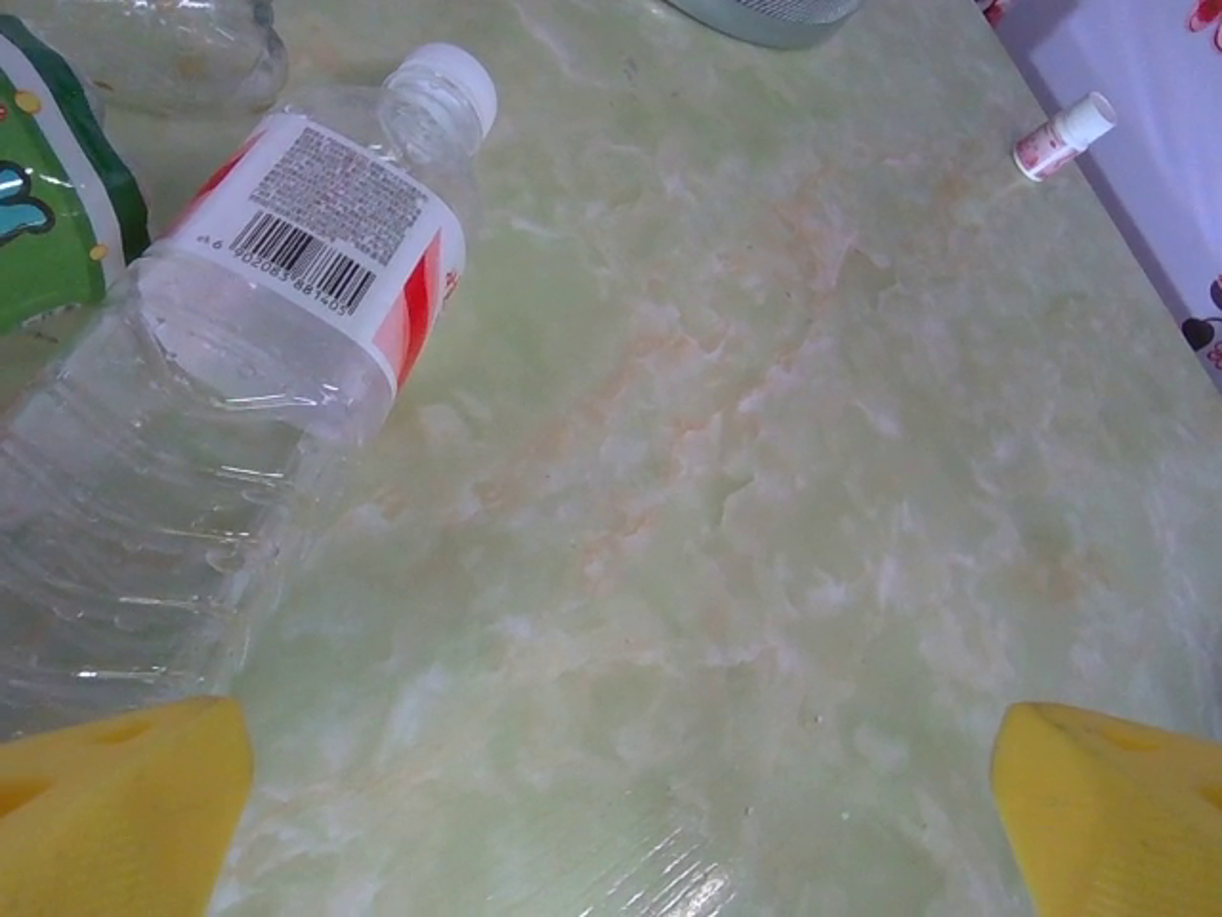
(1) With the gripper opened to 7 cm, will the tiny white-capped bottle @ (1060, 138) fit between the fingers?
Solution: yes
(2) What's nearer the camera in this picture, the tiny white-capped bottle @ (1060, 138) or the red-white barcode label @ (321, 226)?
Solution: The red-white barcode label, I think.
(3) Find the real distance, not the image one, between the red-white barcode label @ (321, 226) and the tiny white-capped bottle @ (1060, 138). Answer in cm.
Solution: 46.9 cm or so.
